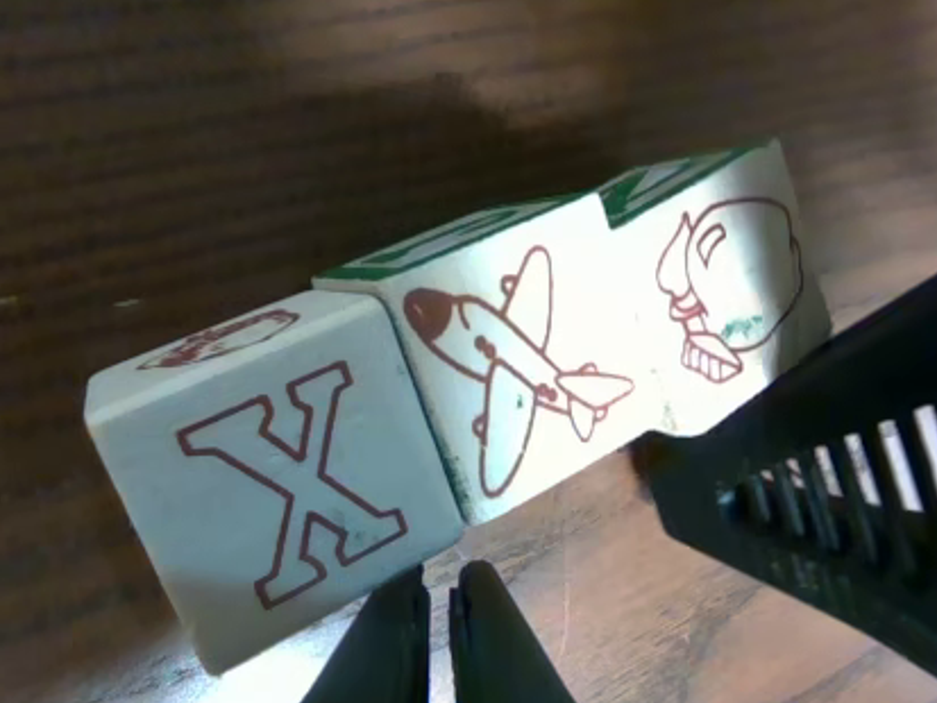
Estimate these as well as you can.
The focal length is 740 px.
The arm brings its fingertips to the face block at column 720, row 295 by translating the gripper 3.7 centimetres to the right, 3.5 centimetres up and 1.9 centimetres forward.
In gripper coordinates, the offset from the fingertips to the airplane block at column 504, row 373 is 0.8 centimetres to the right, 3.2 centimetres up and 0.3 centimetres forward.
